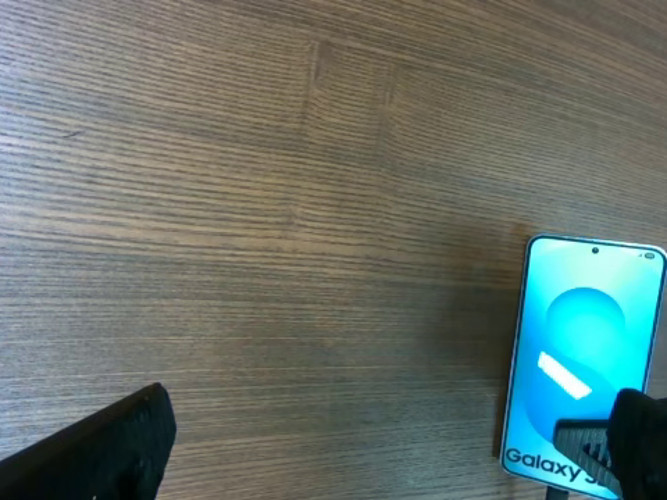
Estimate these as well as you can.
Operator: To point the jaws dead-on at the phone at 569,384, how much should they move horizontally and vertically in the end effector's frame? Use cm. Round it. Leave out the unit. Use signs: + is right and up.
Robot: [9, -10]
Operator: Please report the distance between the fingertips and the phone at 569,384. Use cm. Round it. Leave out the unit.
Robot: 18
